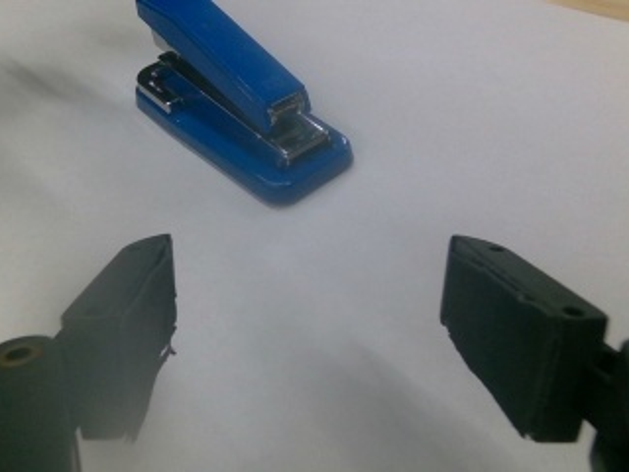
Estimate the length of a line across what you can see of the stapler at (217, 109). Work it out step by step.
Actual size ≈ 6.0 cm
Edge pixels: (186, 144), (270, 53)
Apparent size = √((270 − 186)² + (144 − 53)²) = 124 px
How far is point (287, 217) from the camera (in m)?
0.179
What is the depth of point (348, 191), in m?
0.187
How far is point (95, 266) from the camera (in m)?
0.171
